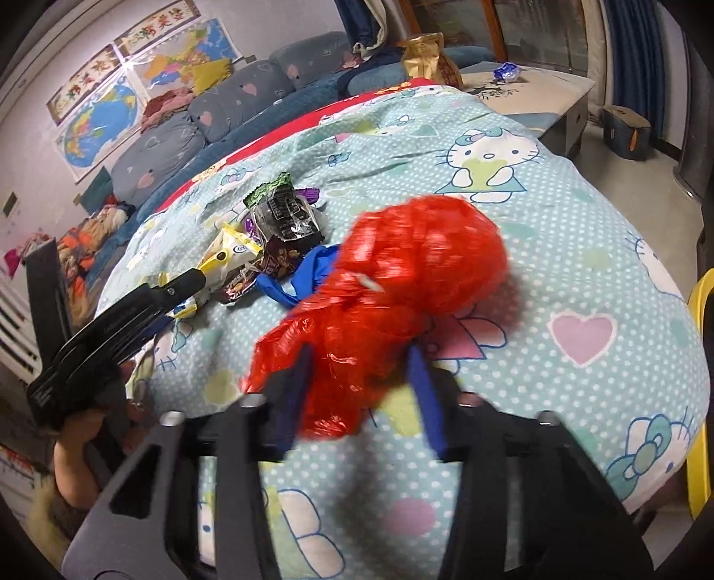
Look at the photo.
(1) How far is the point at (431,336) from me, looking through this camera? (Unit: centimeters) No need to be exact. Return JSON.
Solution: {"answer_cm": 13}
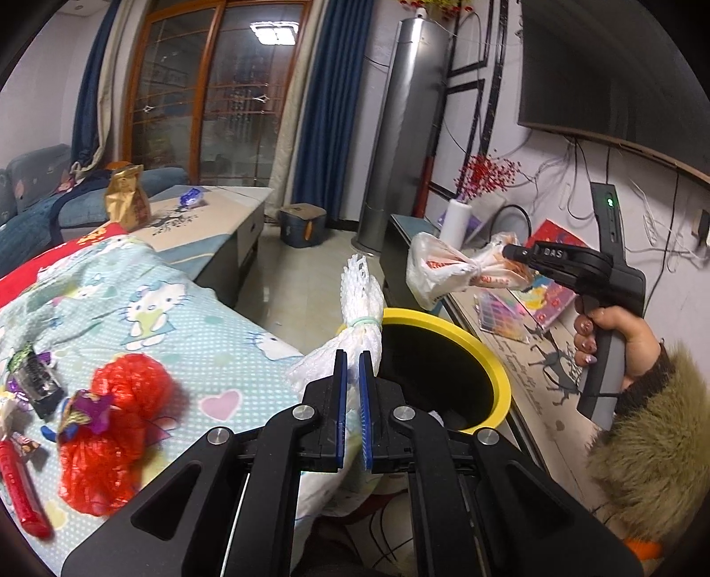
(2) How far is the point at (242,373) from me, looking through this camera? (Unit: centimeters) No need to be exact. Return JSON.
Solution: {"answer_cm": 23}
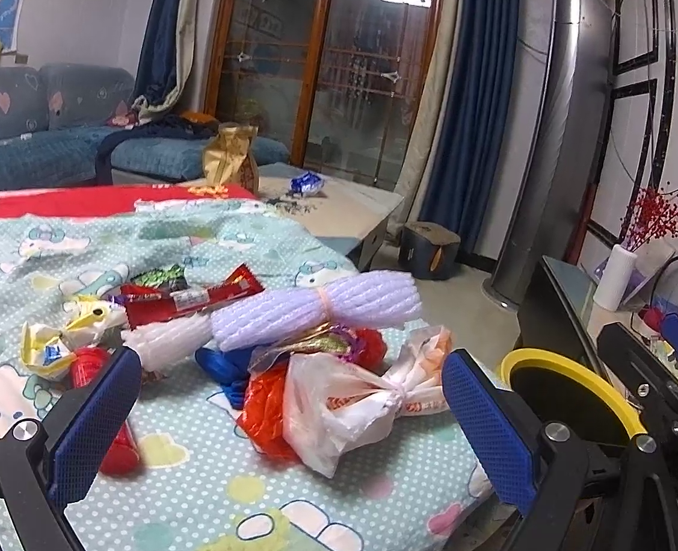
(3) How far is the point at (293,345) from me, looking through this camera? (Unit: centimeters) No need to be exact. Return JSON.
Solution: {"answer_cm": 23}
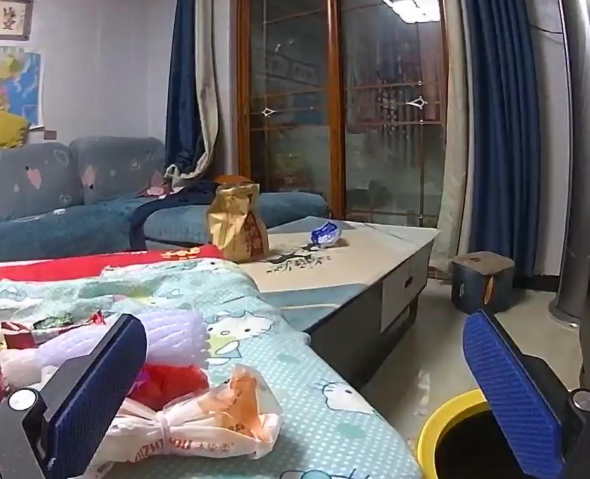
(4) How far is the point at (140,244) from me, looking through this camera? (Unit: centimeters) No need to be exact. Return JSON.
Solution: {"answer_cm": 223}
